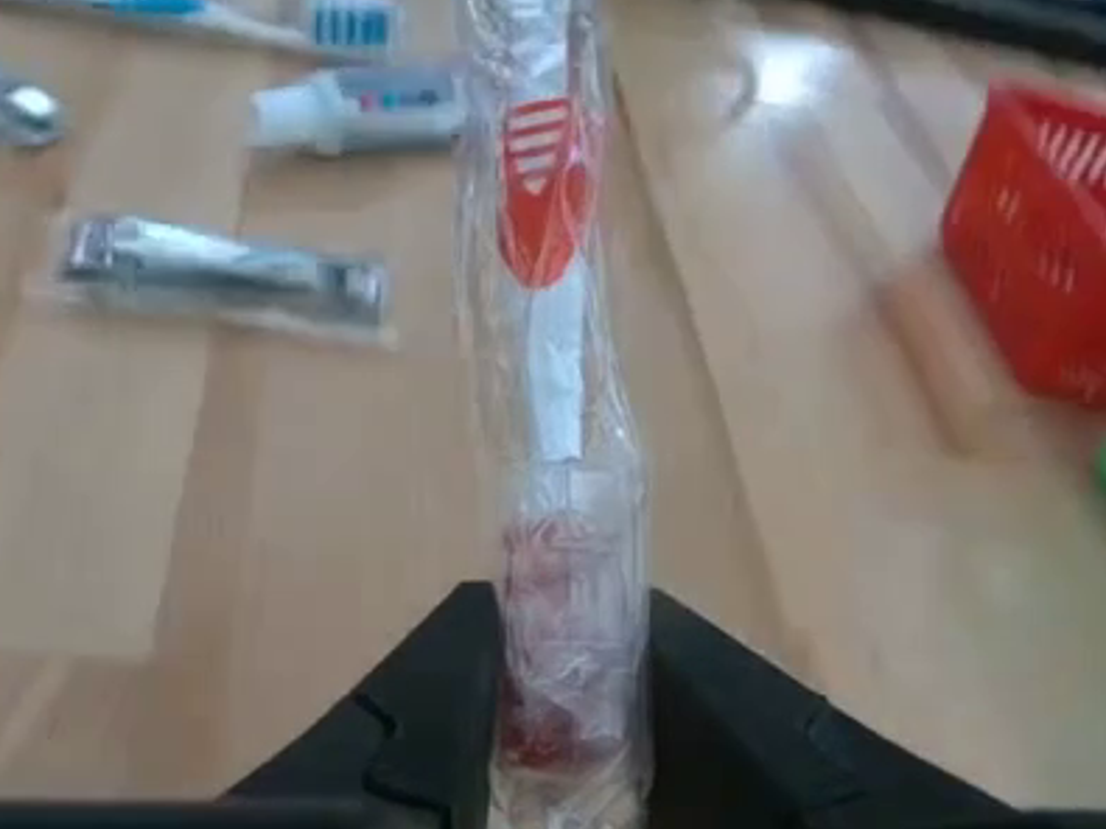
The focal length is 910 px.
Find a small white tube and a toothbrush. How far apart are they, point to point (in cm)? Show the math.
Small white tube: at (357, 107), depth ≈ 28.0 cm
Toothbrush: at (343, 23), depth ≈ 32.2 cm
Gap across the image ≈ 4.8 cm
Depth gap = 32.2 - 28.0 = 4.2 cm
Distance = sqrt(gap across the image^2 + depth gap^2) = sqrt(4.8^2 + 4.2^2) = 6.4 cm
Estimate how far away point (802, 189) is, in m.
0.35
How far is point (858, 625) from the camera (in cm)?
21.6
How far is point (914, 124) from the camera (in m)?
0.42
